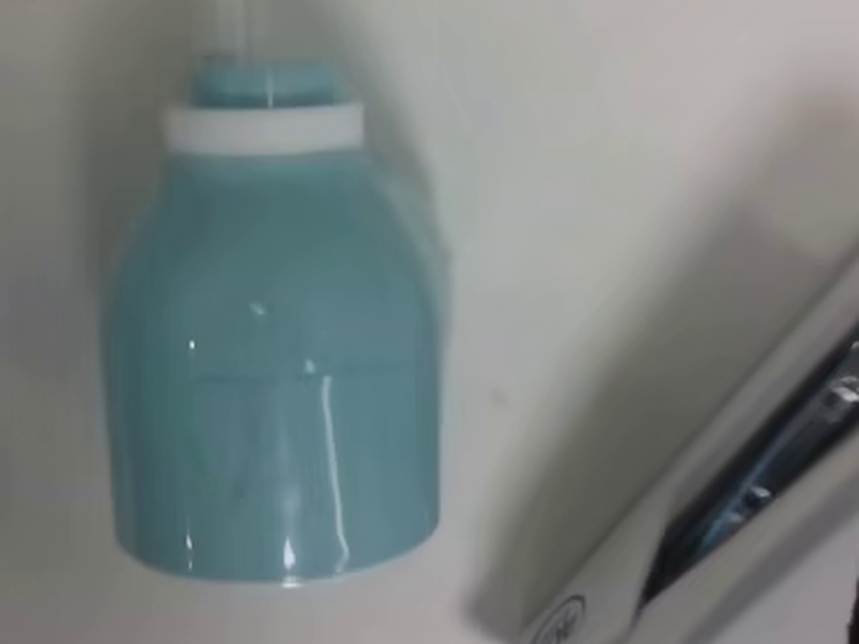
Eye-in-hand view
Query: Compute the distance from the fingertips to the stapler at (795, 564).
A) 145 millimeters
B) 229 millimeters
C) 92 millimeters
Result: A
Query: How far left or right of the fingertips is the pencil sharpener at (266, 382) in millimetres? A rough figure will do.
Result: left: 14 millimeters
Query: From the fingertips, how far forward (along the gripper axis) is the pencil sharpener at (266, 382)?
A) 95 millimeters
B) 65 millimeters
Result: A
